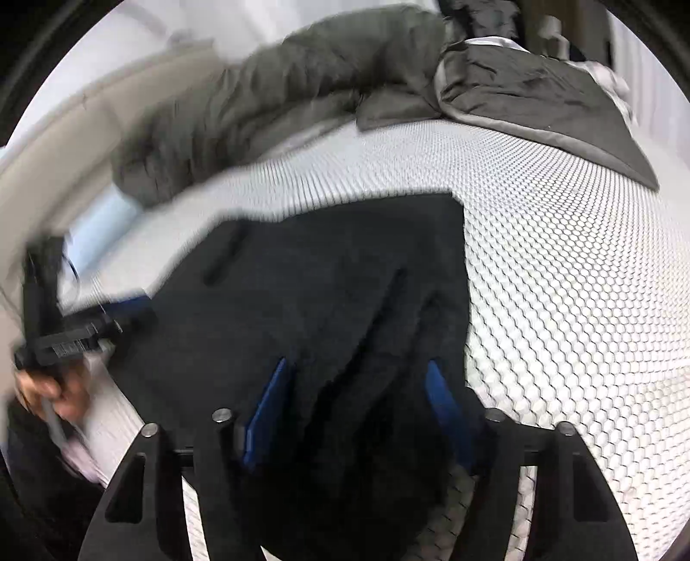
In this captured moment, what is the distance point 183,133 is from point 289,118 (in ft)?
0.83

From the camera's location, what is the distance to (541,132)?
26.9 centimetres

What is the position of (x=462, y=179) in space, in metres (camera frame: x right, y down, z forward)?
(0.124, -0.132, 0.262)

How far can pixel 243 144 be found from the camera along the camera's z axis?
1.521 ft

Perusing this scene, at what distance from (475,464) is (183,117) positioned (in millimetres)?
727

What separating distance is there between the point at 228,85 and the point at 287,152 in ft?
0.76

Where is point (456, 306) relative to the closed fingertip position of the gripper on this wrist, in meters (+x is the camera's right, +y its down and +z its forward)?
(0.058, -0.030, 0.016)

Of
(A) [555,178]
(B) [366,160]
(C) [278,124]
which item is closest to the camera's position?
(A) [555,178]

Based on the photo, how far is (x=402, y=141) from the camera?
375 millimetres

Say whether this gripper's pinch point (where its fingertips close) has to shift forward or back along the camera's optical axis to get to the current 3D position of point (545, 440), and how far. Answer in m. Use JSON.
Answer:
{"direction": "back", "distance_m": 0.075}

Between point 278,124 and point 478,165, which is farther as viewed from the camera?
point 278,124

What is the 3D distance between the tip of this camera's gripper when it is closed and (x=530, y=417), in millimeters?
97

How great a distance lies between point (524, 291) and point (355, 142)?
402 millimetres

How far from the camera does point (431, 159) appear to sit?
1.014 ft

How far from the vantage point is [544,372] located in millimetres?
116

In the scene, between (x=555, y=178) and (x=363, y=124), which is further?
(x=363, y=124)

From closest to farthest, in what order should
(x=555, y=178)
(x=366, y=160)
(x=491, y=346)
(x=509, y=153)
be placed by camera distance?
1. (x=491, y=346)
2. (x=555, y=178)
3. (x=509, y=153)
4. (x=366, y=160)

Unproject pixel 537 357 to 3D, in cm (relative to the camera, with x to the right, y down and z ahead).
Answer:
(10.5, 3.6, 12.2)

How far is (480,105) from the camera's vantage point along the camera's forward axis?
341 millimetres

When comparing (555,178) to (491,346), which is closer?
(491,346)

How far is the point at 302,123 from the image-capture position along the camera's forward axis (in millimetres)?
463

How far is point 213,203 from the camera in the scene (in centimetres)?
43.7

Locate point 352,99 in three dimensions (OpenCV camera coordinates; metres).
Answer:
(-0.002, -0.446, 0.481)

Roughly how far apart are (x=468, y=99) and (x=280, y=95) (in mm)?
384

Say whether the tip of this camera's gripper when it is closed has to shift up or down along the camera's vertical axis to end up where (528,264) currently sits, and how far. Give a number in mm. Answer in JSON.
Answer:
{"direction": "up", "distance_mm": 59}

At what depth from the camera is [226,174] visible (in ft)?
1.70

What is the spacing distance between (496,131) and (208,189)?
607 millimetres
